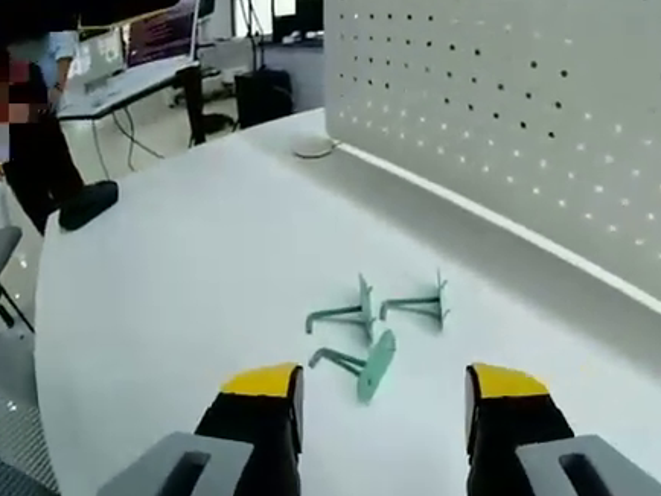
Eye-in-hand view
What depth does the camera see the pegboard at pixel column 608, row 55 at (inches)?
5 inches.
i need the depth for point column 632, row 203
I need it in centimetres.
The camera is 16 centimetres from point column 632, row 203.
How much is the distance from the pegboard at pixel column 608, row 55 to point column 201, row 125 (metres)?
About 0.85 metres.
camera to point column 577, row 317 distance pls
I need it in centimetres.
The camera is 18 centimetres from point column 577, row 317.
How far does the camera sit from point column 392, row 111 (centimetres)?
It's about 32 centimetres away.
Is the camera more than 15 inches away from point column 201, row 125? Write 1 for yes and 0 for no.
1
